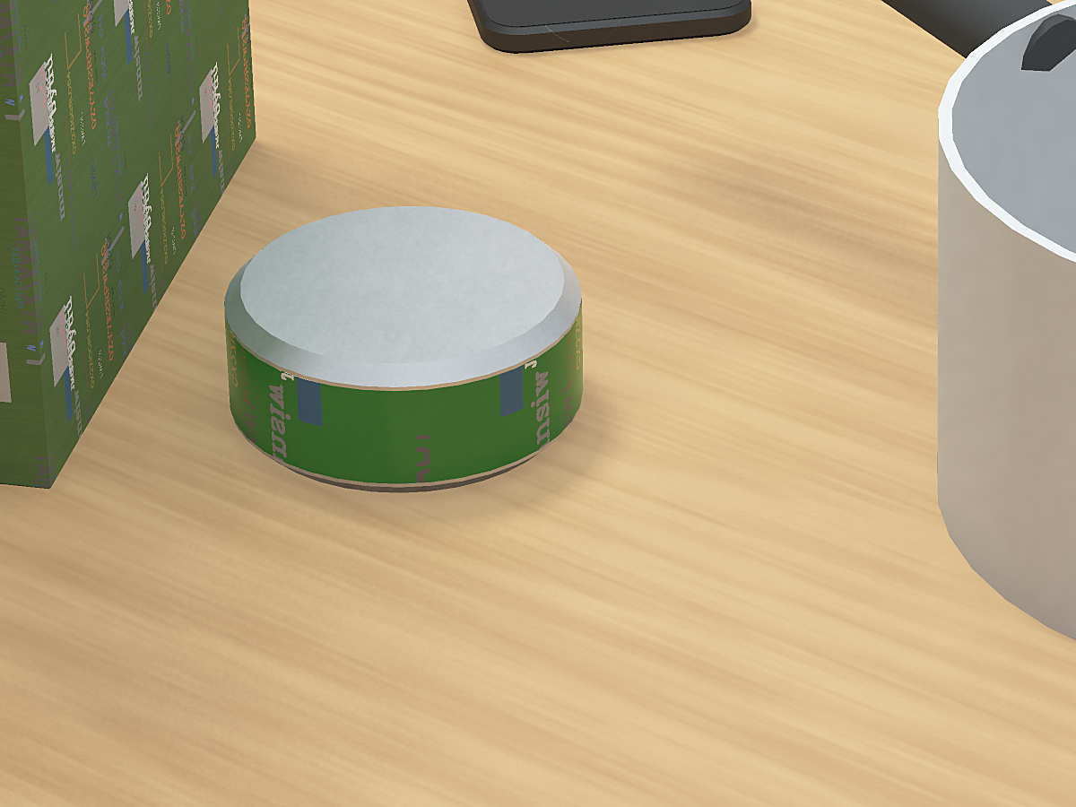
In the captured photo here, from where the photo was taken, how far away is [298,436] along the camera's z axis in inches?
40.57

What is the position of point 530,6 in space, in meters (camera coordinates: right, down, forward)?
(-0.002, -0.111, 1.241)

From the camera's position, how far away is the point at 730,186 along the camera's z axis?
3.818 feet

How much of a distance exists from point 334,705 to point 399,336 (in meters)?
0.11

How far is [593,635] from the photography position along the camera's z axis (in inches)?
38.64

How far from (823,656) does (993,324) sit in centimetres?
8.2

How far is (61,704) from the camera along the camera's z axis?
0.96 m

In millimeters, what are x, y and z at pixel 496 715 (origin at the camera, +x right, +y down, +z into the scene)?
(-9, 67, 955)

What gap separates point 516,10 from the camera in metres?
1.24

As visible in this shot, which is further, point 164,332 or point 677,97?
point 677,97

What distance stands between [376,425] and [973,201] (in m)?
0.15

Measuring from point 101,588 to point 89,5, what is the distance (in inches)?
5.44

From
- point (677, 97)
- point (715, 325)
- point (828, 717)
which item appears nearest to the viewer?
point (828, 717)

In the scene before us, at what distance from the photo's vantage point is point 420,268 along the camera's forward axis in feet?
3.46

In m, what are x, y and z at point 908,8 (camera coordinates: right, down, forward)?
(0.088, -0.094, 1.054)

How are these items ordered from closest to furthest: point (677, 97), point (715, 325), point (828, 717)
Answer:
point (828, 717), point (715, 325), point (677, 97)

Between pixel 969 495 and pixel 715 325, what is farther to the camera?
pixel 715 325

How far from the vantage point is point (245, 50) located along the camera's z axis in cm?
117.2

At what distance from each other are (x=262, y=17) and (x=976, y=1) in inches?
11.16

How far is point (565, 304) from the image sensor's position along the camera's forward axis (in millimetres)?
1042

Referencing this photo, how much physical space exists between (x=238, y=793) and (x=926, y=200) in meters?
0.31

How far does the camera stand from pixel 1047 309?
941 mm
